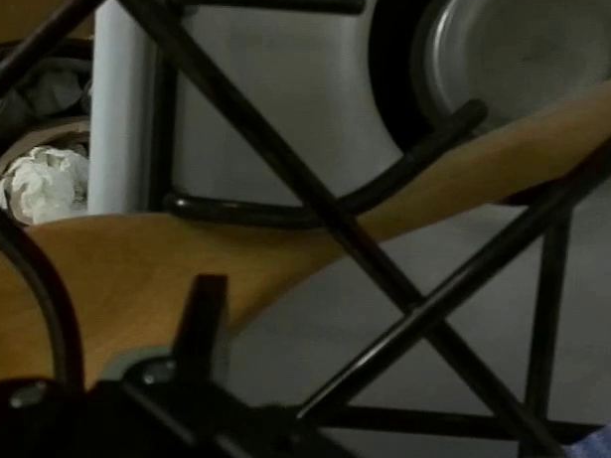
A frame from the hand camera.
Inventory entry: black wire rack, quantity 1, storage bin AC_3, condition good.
Question: The wooden paddle at column 126, row 279 — depth? Give it in meters.
Answer: Depth: 0.189 meters.

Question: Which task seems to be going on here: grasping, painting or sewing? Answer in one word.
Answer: Grasping

Question: Which is nearer to us in this shot, the spot at pixel column 76, row 201 or the spot at pixel column 349, row 342?
Answer: It looks like the spot at pixel column 349, row 342 is nearer.

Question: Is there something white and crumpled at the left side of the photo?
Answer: Yes, there is

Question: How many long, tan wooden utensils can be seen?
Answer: Just one

Question: Please report the distance between the lens and the spot at pixel column 411, row 176. Give it in meters.
Answer: About 0.186 meters.

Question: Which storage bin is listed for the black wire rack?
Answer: The black wire rack is listed in storage bin AC_3.

